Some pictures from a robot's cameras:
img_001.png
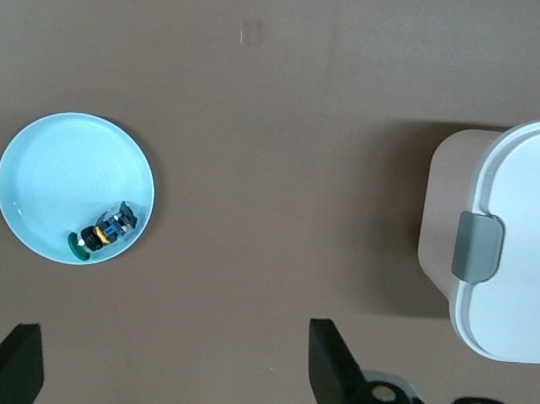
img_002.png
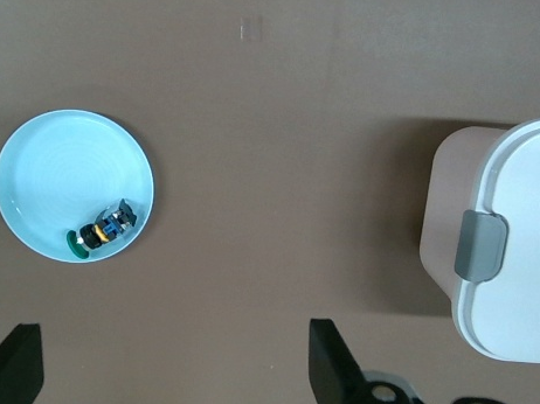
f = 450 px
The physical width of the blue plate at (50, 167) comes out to 19 centimeters.
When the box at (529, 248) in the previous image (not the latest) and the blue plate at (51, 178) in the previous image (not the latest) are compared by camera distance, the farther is the blue plate.
